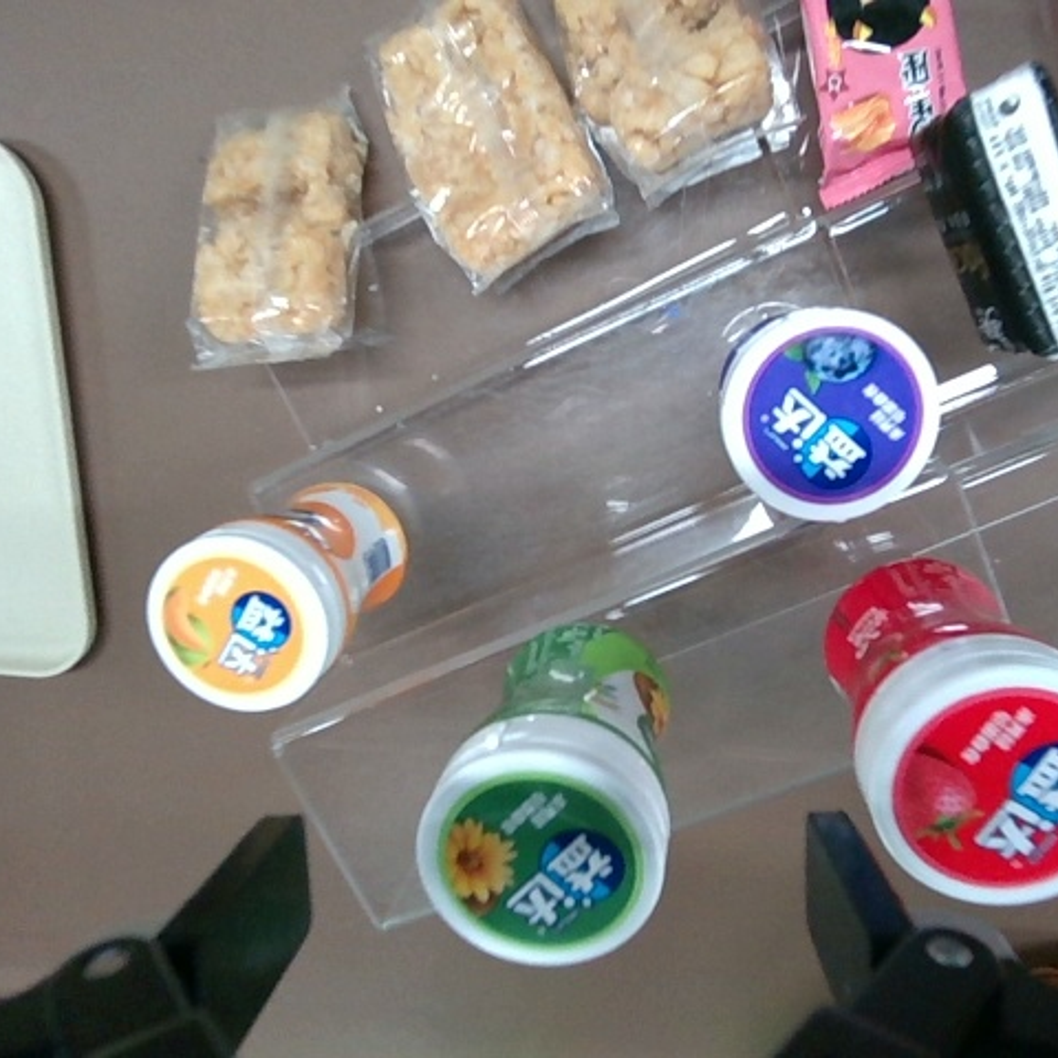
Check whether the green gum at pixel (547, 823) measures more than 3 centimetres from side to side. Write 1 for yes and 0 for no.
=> 1
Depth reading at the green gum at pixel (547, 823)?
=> 18 centimetres.
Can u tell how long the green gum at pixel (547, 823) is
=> 9 centimetres.
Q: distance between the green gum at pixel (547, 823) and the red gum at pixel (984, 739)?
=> 9 centimetres.
